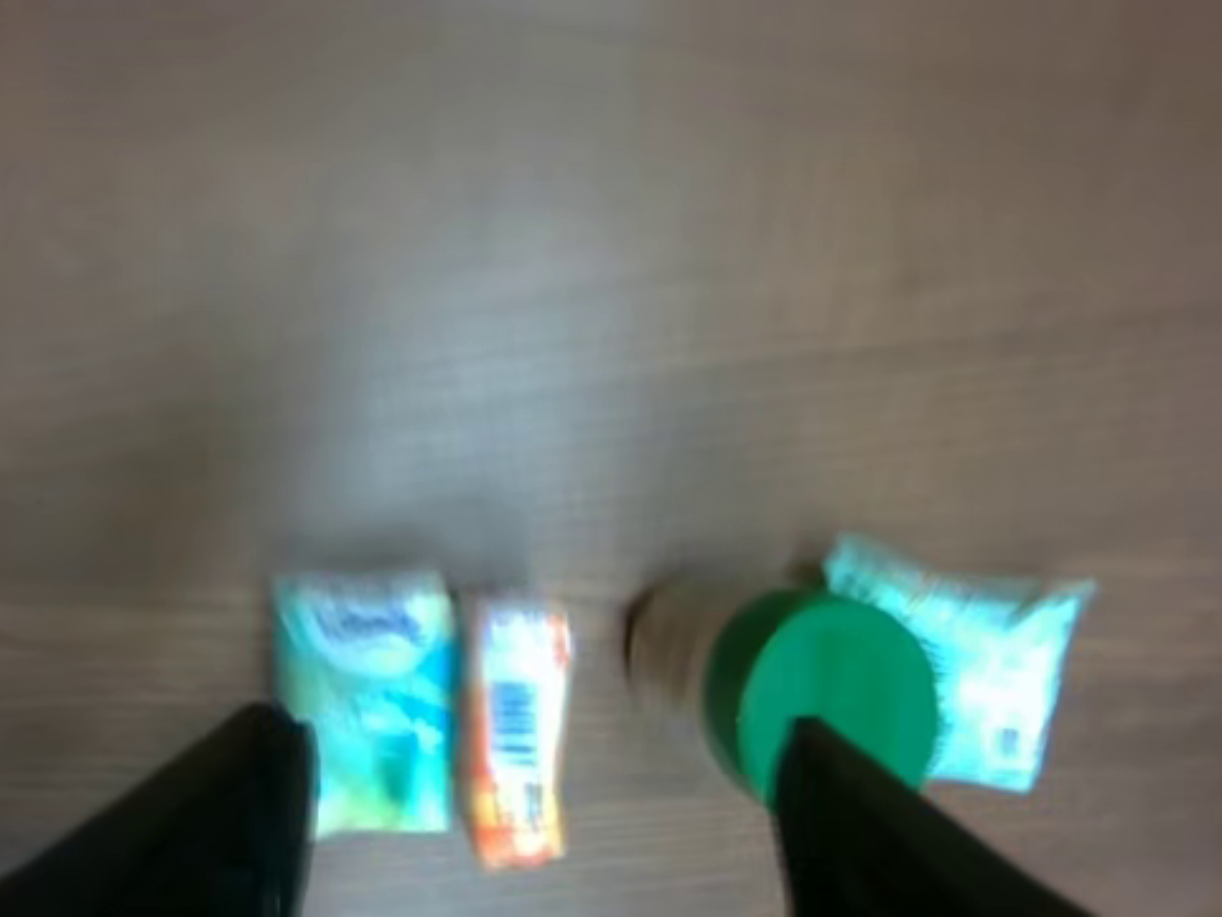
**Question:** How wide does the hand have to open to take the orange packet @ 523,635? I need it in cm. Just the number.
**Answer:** 2.6

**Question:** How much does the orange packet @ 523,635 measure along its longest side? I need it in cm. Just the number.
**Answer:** 7.8

